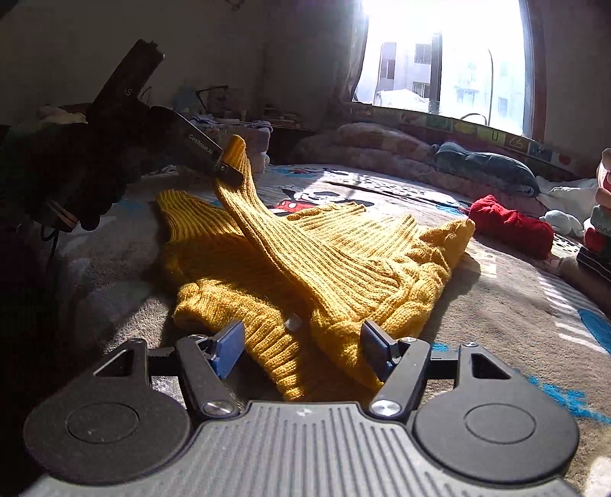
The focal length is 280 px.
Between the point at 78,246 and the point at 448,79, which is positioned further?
the point at 448,79

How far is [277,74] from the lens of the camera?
1995 millimetres

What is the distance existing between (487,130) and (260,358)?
1.83 m

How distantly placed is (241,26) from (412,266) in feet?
8.17

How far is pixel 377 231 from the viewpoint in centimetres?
37.7

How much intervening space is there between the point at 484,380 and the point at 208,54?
90.97 inches

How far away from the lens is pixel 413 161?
1294 mm

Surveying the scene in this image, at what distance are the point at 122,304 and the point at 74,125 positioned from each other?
0.516ft

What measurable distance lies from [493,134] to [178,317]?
1.85 m

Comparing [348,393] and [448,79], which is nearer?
[348,393]

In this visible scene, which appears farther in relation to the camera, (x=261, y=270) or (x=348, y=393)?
(x=261, y=270)

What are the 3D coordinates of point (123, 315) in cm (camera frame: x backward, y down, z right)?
(-18.6, 4.5, -13.8)

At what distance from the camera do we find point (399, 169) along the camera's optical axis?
1293 millimetres

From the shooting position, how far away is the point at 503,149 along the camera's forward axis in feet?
4.25

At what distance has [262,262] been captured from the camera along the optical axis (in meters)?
0.24

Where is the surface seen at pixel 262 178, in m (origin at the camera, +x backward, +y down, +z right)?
(-0.778, -0.224, -0.110)

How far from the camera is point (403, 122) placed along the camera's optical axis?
5.262 ft

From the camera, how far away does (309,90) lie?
189.4cm

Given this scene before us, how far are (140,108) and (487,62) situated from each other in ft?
6.67

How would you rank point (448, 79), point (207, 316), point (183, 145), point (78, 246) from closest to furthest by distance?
point (207, 316) → point (183, 145) → point (78, 246) → point (448, 79)

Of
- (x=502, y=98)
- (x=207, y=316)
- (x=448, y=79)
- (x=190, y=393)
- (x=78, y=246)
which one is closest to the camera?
(x=190, y=393)

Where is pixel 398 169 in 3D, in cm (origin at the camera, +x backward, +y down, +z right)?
(-129.6, -43.5, 47.4)

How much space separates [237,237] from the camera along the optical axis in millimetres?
272
